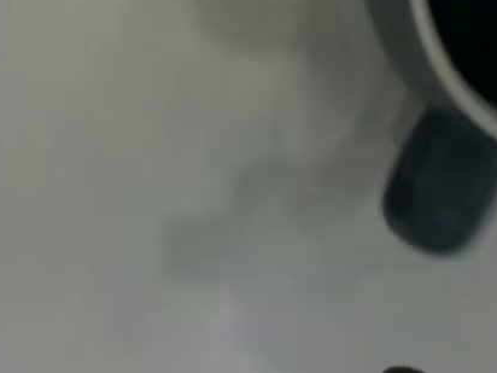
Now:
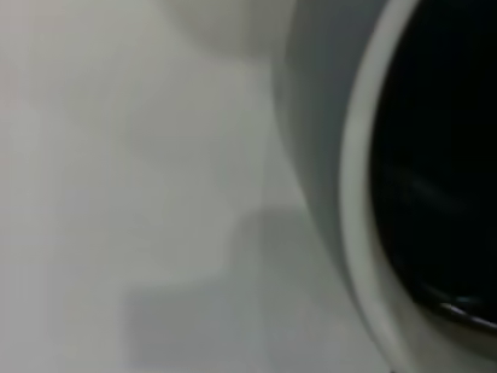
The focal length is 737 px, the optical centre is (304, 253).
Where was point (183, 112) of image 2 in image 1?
out of view
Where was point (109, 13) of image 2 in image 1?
out of view
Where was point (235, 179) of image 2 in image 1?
out of view
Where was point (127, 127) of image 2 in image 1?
out of view
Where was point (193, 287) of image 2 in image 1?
out of view
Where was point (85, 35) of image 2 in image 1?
out of view
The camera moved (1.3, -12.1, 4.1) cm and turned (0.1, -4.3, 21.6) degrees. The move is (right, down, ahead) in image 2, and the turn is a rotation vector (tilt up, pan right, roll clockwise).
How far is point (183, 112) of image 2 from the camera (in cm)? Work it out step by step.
Match in image 1: out of view, so can't triangulate
Depth by eye ≈ 19.1 cm
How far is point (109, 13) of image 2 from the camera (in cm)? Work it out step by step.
Match in image 1: out of view, so can't triangulate
Depth by eye ≈ 18.2 cm
